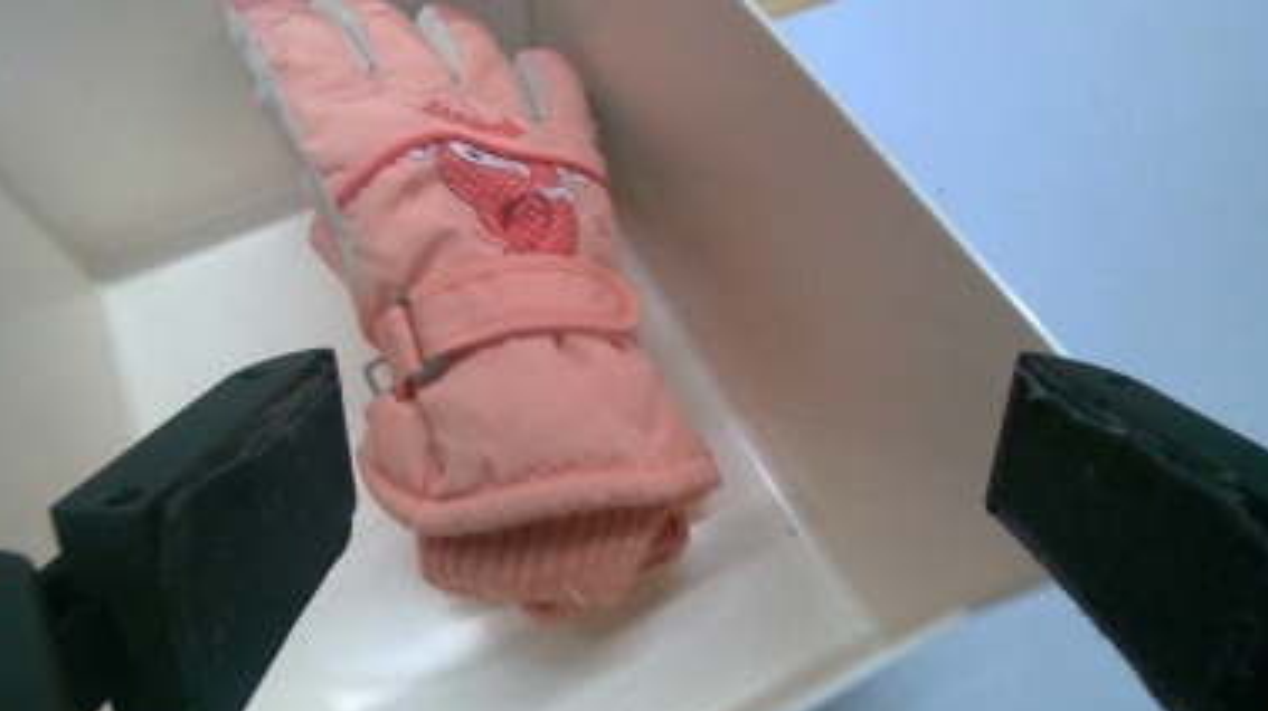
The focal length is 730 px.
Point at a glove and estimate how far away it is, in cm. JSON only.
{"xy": [531, 454], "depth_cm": 17.1}
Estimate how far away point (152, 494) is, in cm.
6.3
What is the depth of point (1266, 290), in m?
0.308
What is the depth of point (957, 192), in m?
0.327
